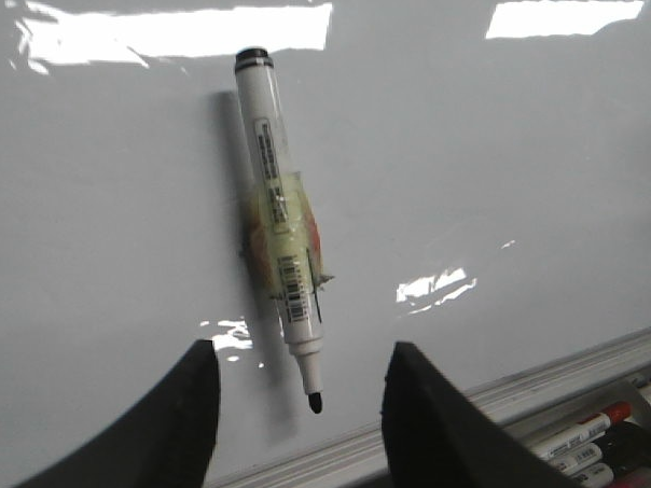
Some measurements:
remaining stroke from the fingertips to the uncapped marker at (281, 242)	8.0 cm.
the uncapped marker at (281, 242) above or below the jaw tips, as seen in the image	Above.
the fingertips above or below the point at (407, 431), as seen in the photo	Above.
